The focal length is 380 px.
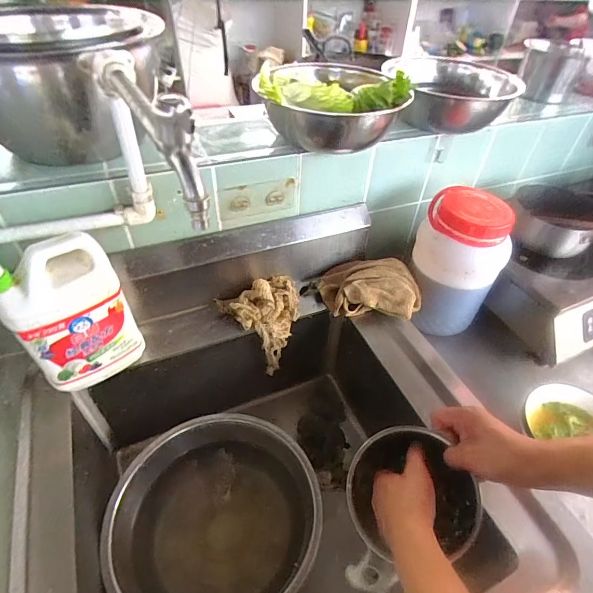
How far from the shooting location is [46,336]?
1.706 ft

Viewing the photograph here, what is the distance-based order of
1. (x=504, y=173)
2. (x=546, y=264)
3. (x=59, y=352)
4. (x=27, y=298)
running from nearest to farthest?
(x=27, y=298) → (x=59, y=352) → (x=546, y=264) → (x=504, y=173)

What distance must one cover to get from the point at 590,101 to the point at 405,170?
1.758 ft

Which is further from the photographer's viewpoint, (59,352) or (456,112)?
(456,112)

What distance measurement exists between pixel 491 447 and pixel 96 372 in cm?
55.9

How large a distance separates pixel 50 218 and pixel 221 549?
0.599m

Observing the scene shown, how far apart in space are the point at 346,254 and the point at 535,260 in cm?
39.1

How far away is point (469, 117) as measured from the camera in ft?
2.269

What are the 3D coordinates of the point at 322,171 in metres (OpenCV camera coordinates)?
(0.047, -0.219, 0.688)

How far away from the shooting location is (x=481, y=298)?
2.571ft

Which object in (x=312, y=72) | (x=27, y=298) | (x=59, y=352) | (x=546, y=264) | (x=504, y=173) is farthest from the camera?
(x=504, y=173)

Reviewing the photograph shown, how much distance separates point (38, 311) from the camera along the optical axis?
0.503m

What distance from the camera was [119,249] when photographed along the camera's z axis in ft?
2.115

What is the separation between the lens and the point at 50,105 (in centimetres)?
52.2

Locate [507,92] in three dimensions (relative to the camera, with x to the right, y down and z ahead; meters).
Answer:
(0.391, -0.378, 0.709)

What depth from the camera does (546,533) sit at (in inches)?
19.39

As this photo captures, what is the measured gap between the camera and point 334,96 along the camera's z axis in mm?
633

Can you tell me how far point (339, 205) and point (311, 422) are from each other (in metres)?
0.453

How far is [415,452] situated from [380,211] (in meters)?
0.522

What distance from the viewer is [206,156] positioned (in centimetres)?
61.9

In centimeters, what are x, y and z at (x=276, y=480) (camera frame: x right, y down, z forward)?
(-3.8, 35.0, 72.0)

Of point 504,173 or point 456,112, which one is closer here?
point 456,112

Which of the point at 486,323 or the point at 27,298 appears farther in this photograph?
the point at 486,323
